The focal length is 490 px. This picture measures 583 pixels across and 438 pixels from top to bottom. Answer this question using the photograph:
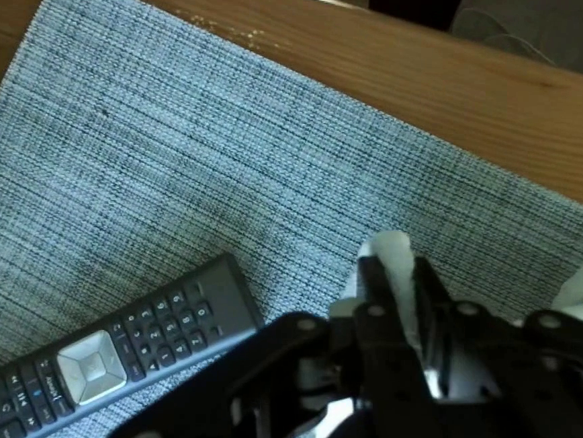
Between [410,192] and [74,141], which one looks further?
[74,141]

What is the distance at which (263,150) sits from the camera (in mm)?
311

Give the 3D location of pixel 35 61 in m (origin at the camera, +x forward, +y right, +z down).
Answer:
(0.335, -0.170, -0.104)

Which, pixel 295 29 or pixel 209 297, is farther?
pixel 295 29

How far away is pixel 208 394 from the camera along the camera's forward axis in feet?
0.312

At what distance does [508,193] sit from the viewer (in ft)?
0.956

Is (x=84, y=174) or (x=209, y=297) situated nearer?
(x=209, y=297)

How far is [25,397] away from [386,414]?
0.276 metres

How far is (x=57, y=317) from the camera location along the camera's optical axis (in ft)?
1.045

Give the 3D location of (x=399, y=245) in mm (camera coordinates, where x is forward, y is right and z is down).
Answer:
(167, 37, 9)

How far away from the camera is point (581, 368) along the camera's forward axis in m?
0.107

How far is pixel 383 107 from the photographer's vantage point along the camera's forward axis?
0.305 m

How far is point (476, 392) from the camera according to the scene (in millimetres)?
103

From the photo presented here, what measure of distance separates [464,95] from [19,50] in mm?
292

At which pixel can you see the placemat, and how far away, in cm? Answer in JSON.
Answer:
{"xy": [195, 185], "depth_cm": 31.5}

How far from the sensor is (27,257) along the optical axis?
32.5 cm

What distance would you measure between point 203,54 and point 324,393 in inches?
10.07

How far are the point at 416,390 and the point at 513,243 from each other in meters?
0.229
